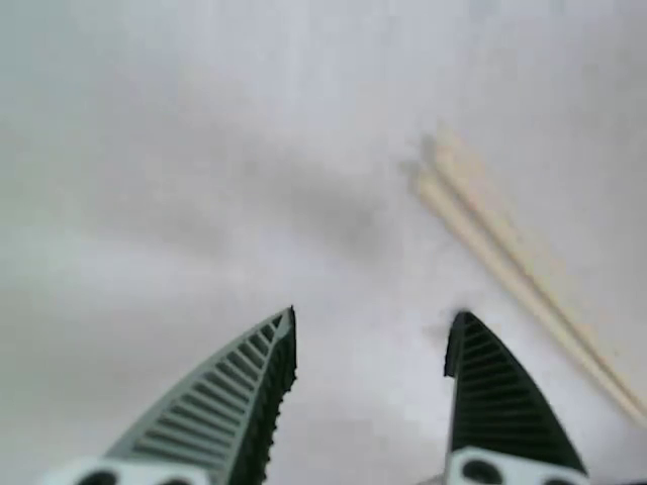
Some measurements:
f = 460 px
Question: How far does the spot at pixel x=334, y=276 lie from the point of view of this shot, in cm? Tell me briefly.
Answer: 15.2 cm or so.

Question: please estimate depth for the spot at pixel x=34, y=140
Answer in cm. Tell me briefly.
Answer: About 11.4 cm from the camera.

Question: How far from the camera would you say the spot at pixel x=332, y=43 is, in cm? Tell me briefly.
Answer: It's 10.9 cm away.

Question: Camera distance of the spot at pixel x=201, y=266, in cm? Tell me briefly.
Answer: 14.3 cm or so.

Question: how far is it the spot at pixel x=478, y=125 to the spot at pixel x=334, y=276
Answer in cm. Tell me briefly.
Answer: Looks like 6.4 cm.

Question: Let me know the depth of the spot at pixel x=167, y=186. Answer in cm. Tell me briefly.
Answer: Roughly 12.5 cm.

